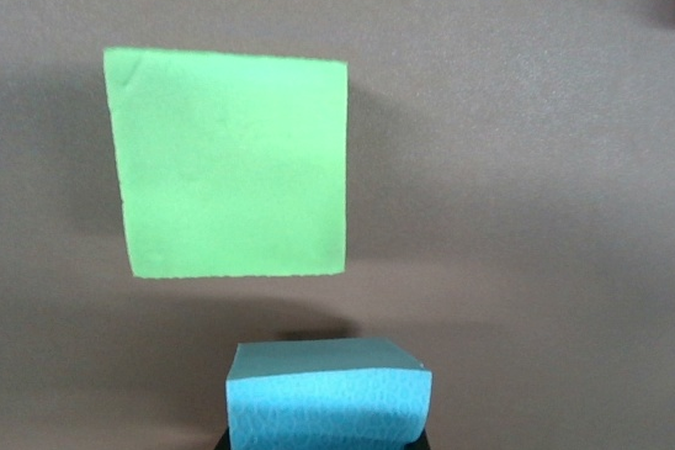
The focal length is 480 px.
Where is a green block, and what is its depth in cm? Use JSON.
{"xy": [230, 142], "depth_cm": 12.3}
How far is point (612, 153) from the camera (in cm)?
20.1
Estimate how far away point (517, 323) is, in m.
0.222
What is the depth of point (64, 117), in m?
0.166
